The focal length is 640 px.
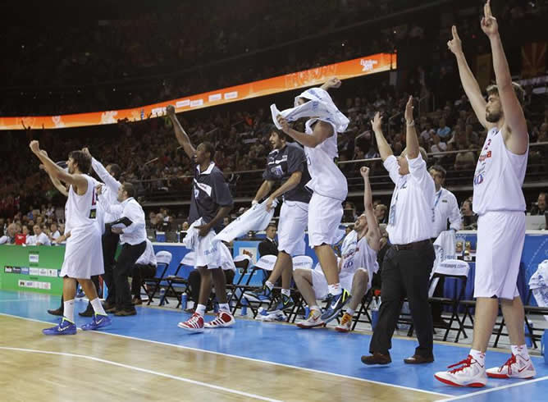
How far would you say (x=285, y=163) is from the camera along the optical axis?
778 cm

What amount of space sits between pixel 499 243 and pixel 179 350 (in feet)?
10.5

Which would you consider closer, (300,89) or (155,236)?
(155,236)

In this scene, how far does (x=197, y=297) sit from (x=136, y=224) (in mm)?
1374

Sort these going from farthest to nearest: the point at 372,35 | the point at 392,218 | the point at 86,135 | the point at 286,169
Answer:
the point at 86,135, the point at 372,35, the point at 286,169, the point at 392,218

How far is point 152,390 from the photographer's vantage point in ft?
15.0

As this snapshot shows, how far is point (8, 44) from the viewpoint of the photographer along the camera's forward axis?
35.5m

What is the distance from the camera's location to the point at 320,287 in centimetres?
799

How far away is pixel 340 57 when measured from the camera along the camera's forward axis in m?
22.9

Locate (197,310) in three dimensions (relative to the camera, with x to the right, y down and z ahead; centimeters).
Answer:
(-90, 129, 756)

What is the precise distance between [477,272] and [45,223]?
761 inches

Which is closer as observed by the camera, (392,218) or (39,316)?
(392,218)

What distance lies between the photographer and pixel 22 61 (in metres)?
35.2

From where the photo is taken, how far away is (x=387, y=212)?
47.6ft

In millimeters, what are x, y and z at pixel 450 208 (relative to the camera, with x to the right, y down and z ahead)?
(2248, 99, 8195)

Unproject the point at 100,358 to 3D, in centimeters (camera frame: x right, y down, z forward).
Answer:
(-158, 143, 588)

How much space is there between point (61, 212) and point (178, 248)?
14.4 m

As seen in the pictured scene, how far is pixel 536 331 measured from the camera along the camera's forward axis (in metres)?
7.89

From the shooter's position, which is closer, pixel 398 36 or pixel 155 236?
pixel 155 236

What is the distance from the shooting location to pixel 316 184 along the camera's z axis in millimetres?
6977

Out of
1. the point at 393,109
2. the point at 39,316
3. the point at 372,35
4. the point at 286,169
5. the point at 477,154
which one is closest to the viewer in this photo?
the point at 286,169

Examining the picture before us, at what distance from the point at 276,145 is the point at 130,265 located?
3000 millimetres

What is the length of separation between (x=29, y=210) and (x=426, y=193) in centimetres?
2595
